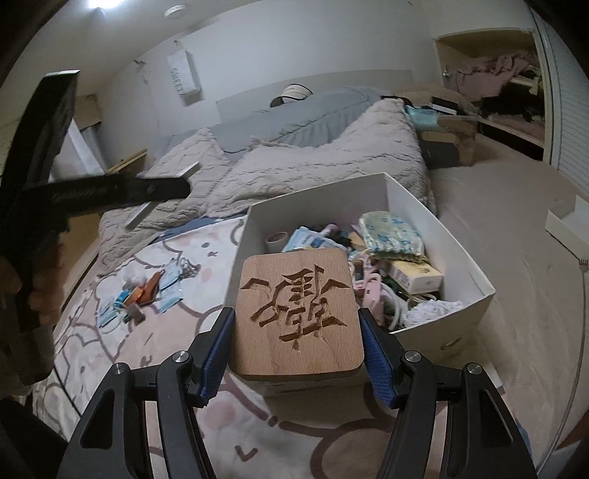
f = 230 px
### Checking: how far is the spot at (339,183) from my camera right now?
About 39.4 cm

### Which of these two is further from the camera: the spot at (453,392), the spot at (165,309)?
The spot at (165,309)

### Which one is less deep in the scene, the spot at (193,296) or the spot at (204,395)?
The spot at (204,395)

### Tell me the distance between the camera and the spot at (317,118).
About 81.4 cm

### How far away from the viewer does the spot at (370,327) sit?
About 9.4 cm

